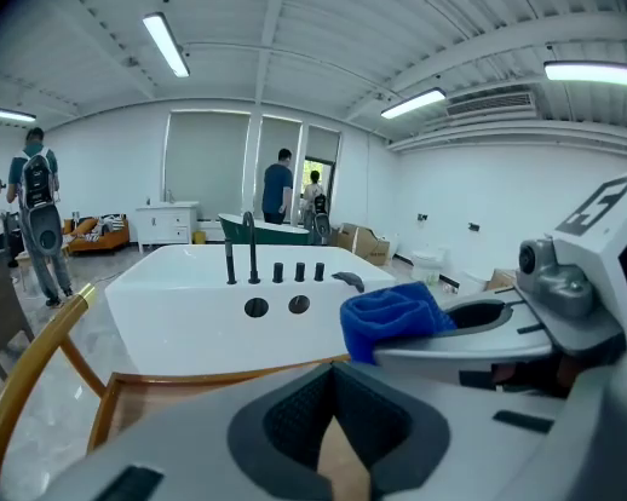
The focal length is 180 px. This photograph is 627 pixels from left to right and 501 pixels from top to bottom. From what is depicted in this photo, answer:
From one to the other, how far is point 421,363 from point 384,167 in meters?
4.829

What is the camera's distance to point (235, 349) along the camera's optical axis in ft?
2.622

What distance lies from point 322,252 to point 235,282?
770 mm

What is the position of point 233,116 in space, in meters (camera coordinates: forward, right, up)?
(3.005, -1.532, 2.537)

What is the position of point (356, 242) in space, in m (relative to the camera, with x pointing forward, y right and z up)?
(2.999, 0.710, 0.138)

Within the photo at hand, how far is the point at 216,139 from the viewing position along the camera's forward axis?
3029 mm

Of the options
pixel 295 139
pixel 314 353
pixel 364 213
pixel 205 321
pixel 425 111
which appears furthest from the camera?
pixel 364 213

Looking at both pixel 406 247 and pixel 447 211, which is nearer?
pixel 447 211

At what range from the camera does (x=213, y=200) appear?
10.900ft

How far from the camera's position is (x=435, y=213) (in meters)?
3.224

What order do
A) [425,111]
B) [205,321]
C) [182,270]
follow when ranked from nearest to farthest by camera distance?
[205,321] < [182,270] < [425,111]

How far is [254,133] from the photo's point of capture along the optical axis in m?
3.198

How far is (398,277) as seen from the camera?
2777 mm

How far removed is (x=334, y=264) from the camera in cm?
113.8

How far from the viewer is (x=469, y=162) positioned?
2544 mm

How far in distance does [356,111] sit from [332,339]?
373.9 cm

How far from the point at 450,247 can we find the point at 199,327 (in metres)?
3.690

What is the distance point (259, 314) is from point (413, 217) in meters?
3.974

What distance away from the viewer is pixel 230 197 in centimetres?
342.4

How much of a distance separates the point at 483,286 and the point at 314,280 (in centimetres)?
218.7

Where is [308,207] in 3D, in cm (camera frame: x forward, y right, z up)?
(373.8, -11.6, 87.9)

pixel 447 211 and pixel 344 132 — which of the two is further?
pixel 344 132
